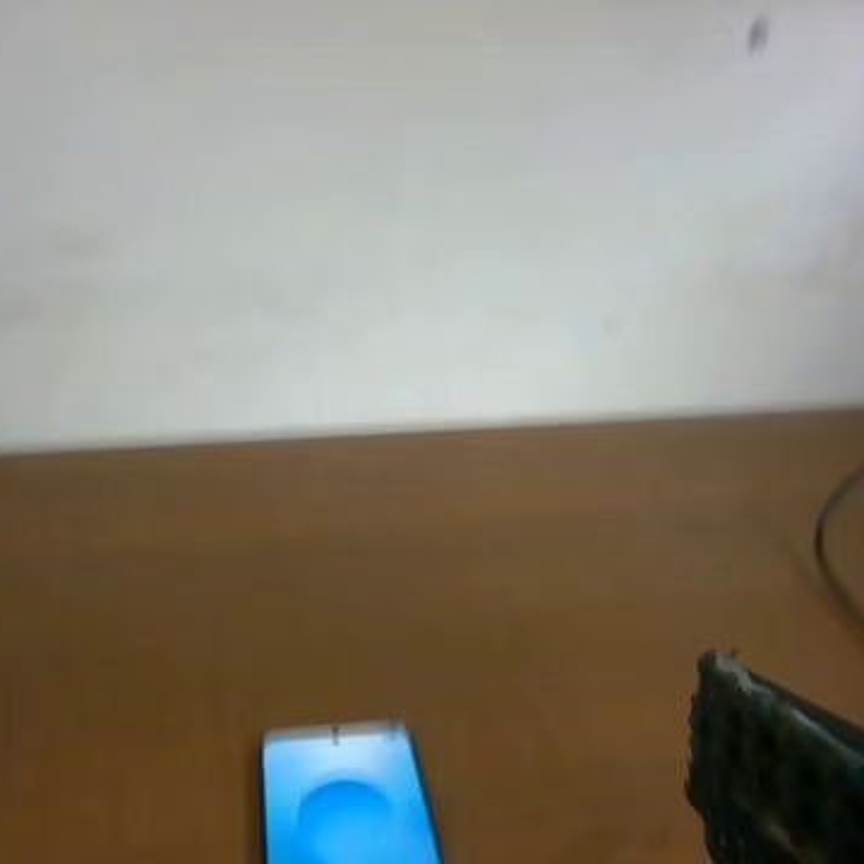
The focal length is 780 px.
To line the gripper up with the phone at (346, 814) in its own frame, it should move 0.8 centimetres to the right and 23.5 centimetres down.
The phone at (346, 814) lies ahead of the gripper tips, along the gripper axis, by 16.7 centimetres.
